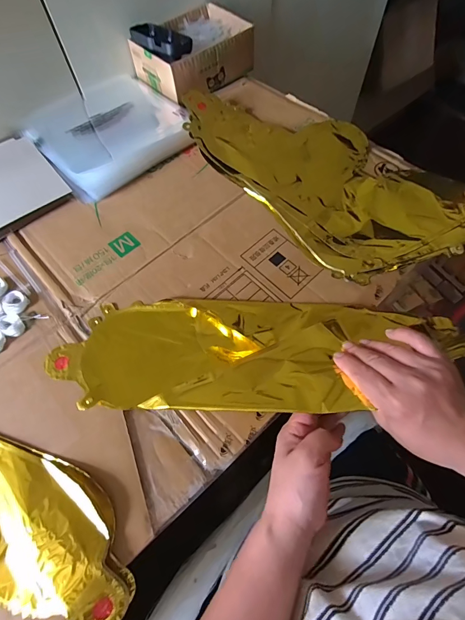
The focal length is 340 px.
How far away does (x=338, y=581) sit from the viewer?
29.8cm

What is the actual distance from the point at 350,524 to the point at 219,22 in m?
0.823

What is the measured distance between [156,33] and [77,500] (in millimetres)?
718

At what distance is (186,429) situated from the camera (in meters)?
0.355

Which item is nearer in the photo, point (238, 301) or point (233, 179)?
point (238, 301)

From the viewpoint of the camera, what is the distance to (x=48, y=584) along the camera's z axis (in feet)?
0.950

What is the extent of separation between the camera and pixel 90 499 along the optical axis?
0.308 m

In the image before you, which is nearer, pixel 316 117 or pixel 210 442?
pixel 210 442

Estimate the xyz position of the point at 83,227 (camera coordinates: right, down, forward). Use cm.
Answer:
(-21.5, -11.9, 48.6)

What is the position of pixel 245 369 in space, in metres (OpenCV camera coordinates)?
(0.014, 0.064, 0.363)

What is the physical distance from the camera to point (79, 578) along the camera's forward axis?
284 millimetres

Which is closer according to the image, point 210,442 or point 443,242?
point 210,442

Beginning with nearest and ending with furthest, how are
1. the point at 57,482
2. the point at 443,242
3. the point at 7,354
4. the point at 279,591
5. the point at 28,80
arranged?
the point at 279,591 → the point at 57,482 → the point at 7,354 → the point at 443,242 → the point at 28,80

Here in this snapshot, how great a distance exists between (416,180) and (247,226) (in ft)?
0.886

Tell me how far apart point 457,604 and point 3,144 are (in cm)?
76.6

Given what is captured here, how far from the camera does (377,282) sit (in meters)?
0.430

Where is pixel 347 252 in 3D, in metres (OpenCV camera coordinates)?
(0.151, -0.076, 0.443)

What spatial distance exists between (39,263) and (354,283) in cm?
41.8

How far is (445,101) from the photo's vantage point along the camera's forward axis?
1.767m

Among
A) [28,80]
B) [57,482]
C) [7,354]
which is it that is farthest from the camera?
[28,80]

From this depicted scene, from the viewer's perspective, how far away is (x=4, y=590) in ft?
0.957

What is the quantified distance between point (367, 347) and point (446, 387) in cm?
8.1

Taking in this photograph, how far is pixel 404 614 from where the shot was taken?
0.727 ft
